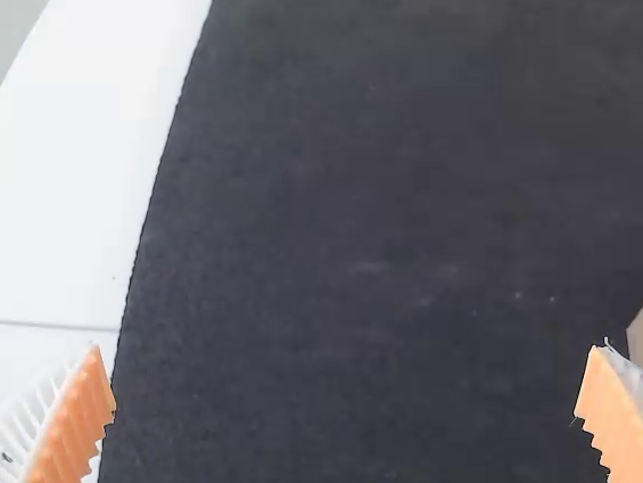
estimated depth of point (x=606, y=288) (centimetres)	42.6
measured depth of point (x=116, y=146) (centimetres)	55.8
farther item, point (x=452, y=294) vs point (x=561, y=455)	point (x=452, y=294)
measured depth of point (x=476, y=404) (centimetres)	39.1
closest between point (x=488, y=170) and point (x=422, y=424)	point (x=422, y=424)
